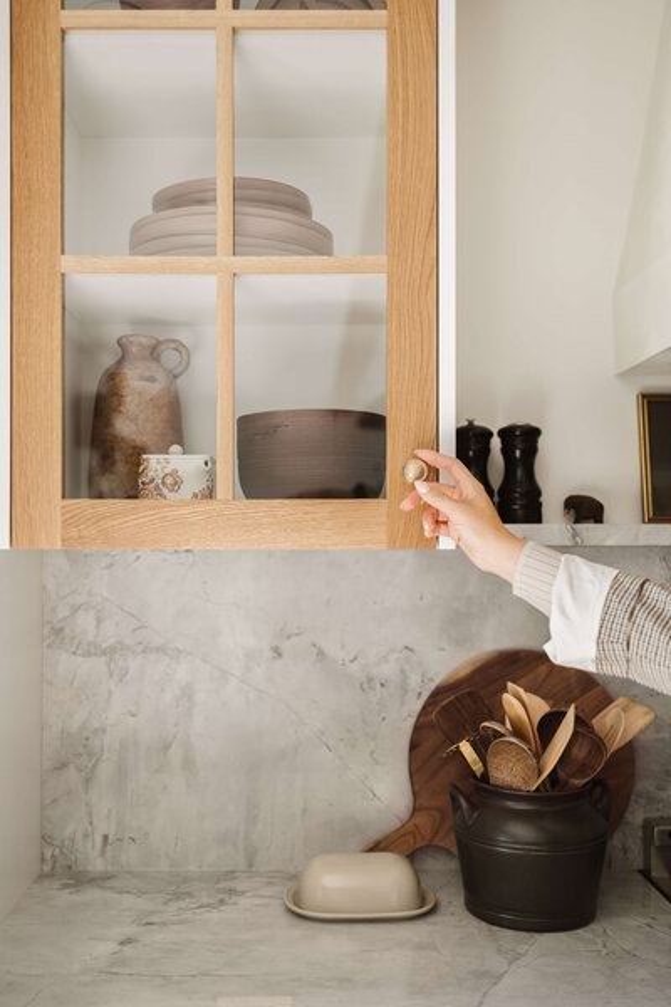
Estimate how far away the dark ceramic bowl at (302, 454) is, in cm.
120.8
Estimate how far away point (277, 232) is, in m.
1.210
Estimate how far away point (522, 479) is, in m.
1.449
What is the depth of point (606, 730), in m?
1.479
